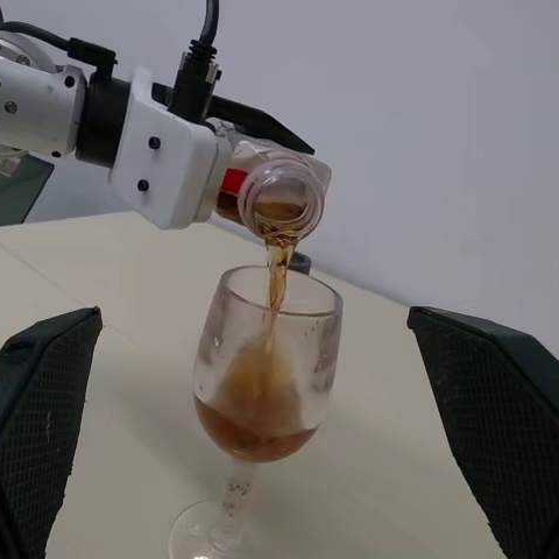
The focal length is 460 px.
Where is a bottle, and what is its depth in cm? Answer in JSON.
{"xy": [274, 189], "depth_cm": 19.9}
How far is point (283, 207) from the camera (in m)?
0.202
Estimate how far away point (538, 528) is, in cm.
6.4
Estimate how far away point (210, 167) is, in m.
0.188
